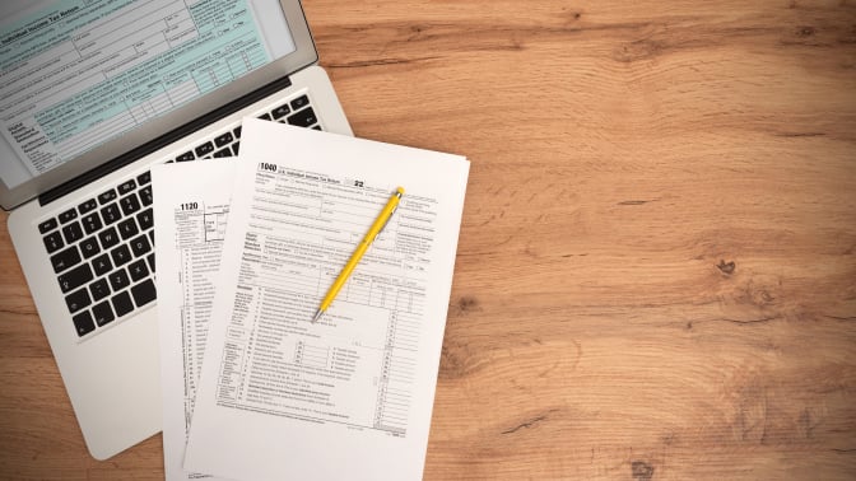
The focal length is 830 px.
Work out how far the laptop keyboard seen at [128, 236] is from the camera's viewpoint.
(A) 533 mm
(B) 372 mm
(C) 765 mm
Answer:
C
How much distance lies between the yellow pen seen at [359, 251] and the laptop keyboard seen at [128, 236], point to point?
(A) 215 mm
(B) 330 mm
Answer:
A
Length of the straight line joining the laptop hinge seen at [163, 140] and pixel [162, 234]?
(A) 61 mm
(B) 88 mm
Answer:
B
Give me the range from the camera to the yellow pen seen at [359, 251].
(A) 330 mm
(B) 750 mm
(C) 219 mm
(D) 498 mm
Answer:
B
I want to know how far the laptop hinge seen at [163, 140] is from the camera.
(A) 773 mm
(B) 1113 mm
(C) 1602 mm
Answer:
A
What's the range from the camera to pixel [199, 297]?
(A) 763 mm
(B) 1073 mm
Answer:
A
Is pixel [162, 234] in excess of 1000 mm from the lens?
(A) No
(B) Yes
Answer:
A
